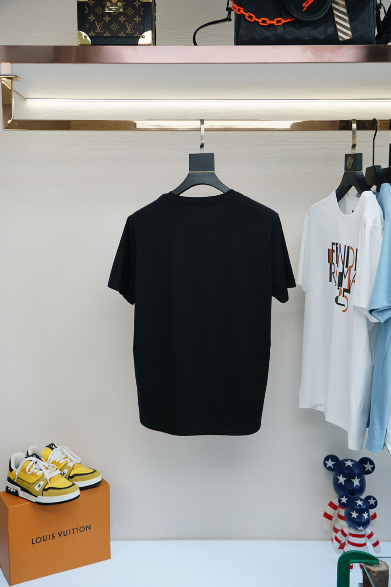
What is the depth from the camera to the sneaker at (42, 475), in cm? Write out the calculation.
Opposite edges: (8, 468), (79, 494)
True size across the line of sight ≈ 24.9 cm
Size in pixels = √((79 − 8)² + (494 − 468)²) = 76 px
Focal length ≈ 640 px
Depth = focal length × true size / size in pixels = 640 × 24.9 / 76 = 209.7 cm
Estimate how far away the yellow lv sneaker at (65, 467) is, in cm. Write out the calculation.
Opposite edges: (33, 445), (95, 485)
True size across the line of sight ≈ 25.7 cm
Size in pixels = √((95 − 33)² + (485 − 445)²) = 74 px
Depth = focal length × true size / size in pixels = 640 × 25.7 / 74 = 222.3 cm
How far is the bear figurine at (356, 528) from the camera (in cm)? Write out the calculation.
Opposite edges: (357, 496), (357, 550)
True size across the line of sight ≈ 18.1 cm
Size in pixels = 550 − 496 = 54 px
Depth = focal length × true size / size in pixels = 640 × 18.1 / 54 = 214.5 cm
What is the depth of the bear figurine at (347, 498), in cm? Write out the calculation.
Opposite edges: (334, 454), (341, 553)
True size across the line of sight ≈ 34.8 cm
Size in pixels = √((341 − 334)² + (553 − 454)²) = 99 px
Depth = focal length × true size / size in pixels = 640 × 34.8 / 99 = 225.0 cm
